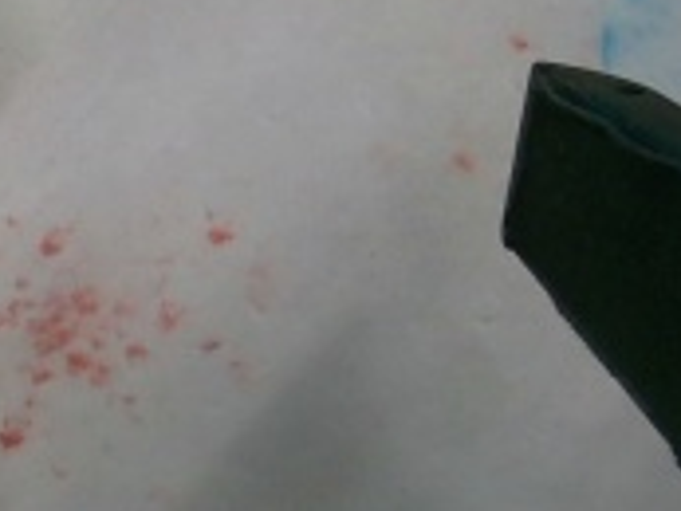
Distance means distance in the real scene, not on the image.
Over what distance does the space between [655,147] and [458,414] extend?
0.206ft

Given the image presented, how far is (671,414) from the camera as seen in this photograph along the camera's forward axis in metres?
0.092

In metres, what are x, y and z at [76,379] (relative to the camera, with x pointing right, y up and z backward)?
(-0.046, -0.022, -0.146)

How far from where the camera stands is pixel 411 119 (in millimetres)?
165

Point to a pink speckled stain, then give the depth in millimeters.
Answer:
[61,324], 150 millimeters

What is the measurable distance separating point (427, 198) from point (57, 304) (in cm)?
7.0

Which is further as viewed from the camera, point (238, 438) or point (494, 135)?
point (494, 135)

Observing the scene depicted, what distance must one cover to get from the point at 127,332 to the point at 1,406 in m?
0.026

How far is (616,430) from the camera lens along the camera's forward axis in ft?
0.455

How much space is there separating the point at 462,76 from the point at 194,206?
0.187ft

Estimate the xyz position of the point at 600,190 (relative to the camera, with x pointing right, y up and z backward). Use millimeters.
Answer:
(27, 7, -97)

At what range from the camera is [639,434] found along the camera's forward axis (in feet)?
0.455

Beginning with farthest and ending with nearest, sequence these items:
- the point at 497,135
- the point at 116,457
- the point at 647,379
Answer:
the point at 497,135 > the point at 116,457 > the point at 647,379

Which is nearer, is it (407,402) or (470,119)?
(407,402)

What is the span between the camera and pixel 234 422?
141 millimetres

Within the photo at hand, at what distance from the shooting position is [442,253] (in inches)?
6.02

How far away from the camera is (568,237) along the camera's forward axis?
10.3cm

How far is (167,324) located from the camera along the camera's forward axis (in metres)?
0.149
